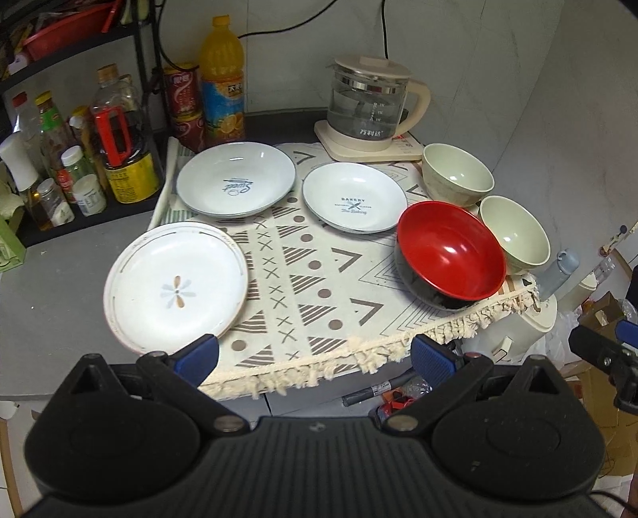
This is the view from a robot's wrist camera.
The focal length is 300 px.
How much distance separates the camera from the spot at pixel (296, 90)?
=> 22.4 in
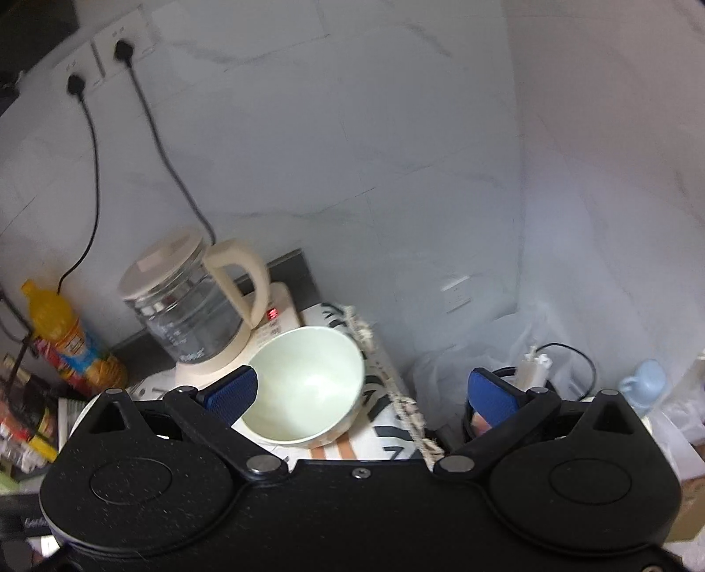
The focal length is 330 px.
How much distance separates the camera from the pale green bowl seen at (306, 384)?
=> 15.6 in
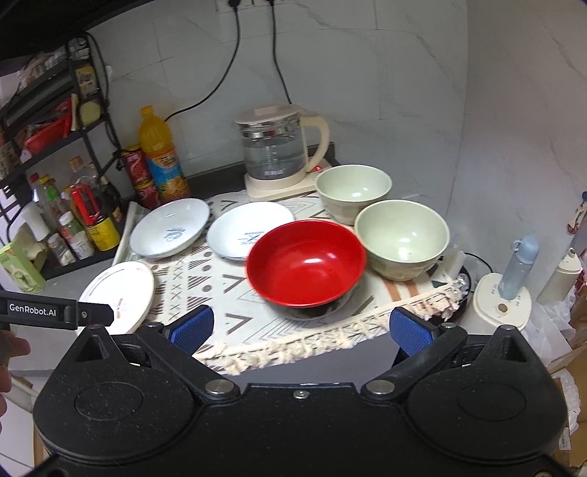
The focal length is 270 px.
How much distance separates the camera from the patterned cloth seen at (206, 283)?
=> 17.9 in
